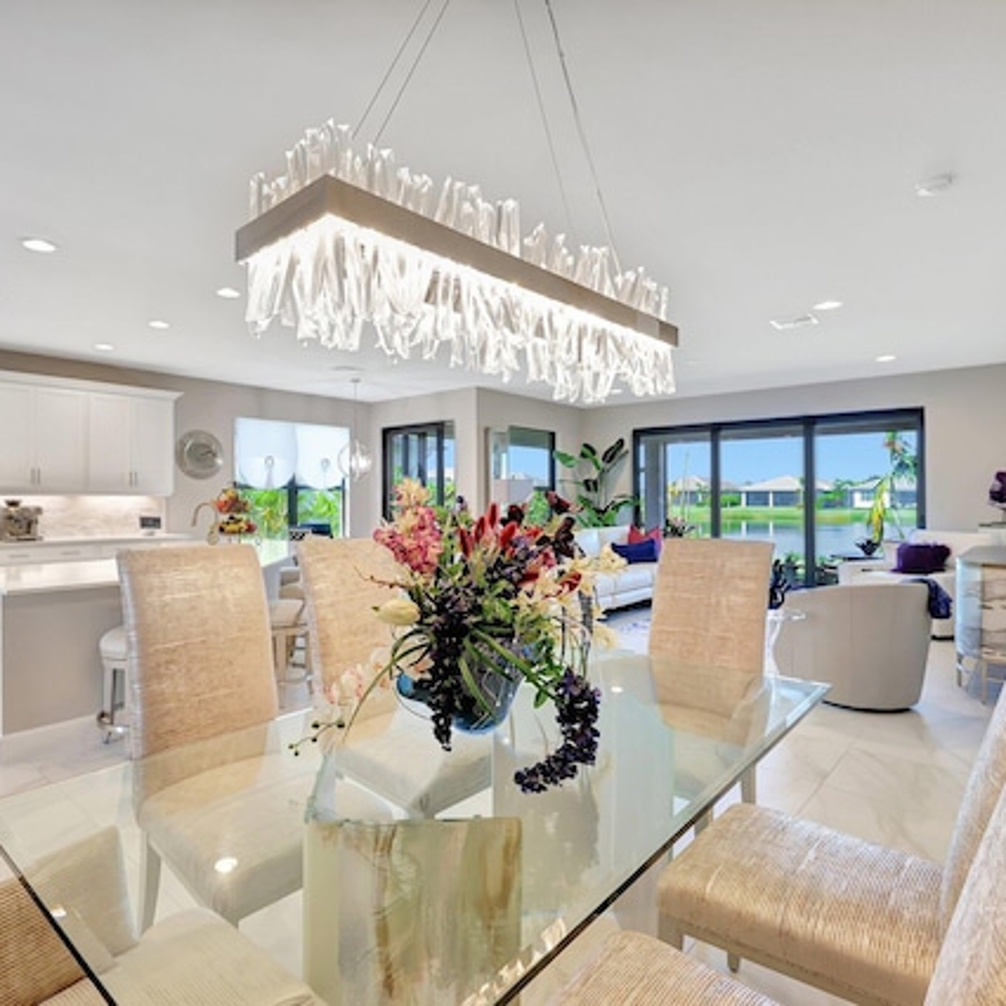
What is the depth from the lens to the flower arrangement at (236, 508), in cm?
399.2
